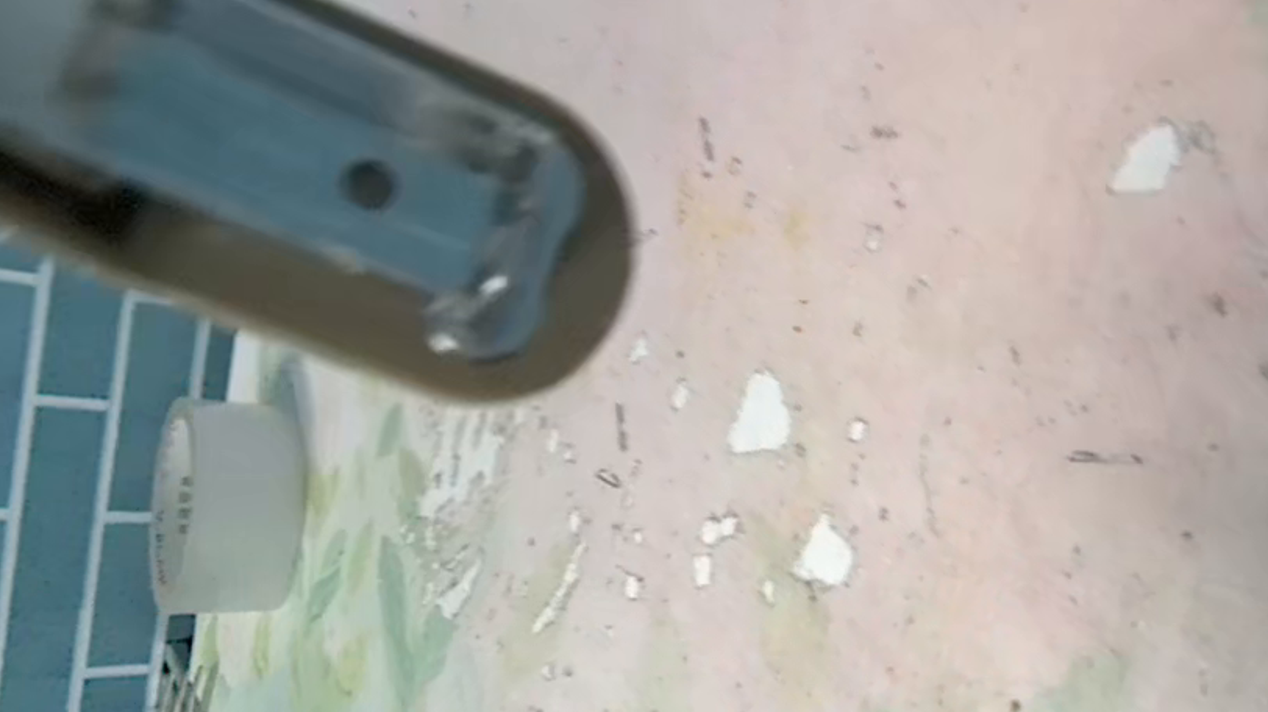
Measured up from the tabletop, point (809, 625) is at 0.000 m.
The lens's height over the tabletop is 0.147 m.
